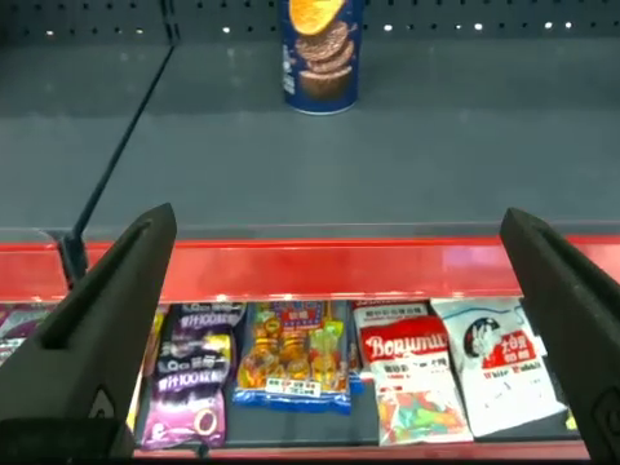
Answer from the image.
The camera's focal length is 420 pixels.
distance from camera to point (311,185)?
28.5 cm.

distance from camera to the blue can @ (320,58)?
31.9 cm.

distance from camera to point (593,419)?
8.4 cm.

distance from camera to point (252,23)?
44.8 cm.

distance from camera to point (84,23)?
45.4 cm.

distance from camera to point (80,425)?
6.1 cm.

